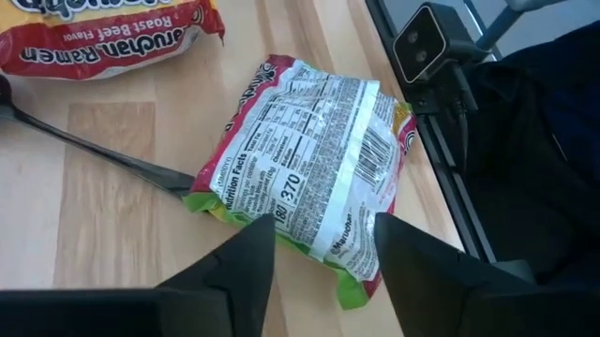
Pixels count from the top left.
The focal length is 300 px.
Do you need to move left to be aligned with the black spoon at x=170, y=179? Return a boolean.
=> True
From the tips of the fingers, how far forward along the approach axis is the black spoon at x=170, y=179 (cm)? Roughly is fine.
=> 6 cm.
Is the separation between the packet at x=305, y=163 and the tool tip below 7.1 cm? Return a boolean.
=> True
